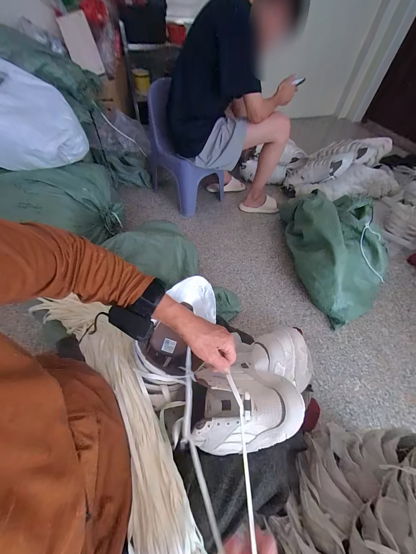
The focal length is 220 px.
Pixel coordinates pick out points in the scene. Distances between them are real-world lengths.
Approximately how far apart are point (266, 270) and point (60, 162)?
1.075 metres

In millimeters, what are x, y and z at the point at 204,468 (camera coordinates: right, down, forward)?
(-5, 320, 364)

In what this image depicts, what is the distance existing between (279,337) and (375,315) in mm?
840

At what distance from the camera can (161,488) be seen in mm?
328

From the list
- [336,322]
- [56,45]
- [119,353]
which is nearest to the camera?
[119,353]

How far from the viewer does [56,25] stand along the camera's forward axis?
1480 mm

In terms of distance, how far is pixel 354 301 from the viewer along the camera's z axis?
3.065 feet

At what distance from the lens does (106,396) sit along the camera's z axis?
39.0cm

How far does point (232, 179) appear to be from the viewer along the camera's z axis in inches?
56.68

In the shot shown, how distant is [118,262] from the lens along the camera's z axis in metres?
0.335

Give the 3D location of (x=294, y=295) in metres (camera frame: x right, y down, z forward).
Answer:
(0.421, 0.091, 1.066)

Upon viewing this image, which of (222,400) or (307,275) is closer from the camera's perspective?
(222,400)

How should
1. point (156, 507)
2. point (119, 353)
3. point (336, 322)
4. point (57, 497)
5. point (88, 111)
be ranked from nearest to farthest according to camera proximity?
point (57, 497) → point (156, 507) → point (119, 353) → point (336, 322) → point (88, 111)

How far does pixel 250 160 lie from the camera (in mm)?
1420

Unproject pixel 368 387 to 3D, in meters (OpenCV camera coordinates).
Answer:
(0.612, 0.423, 0.833)

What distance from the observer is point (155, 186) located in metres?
1.496

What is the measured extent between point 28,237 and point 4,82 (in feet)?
3.737

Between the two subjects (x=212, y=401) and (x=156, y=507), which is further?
(x=212, y=401)

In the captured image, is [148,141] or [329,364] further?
[148,141]

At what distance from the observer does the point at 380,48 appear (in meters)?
1.797

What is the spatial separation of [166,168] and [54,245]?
1256 millimetres

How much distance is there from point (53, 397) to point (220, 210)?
130.8 cm

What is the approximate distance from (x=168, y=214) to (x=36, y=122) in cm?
69.9
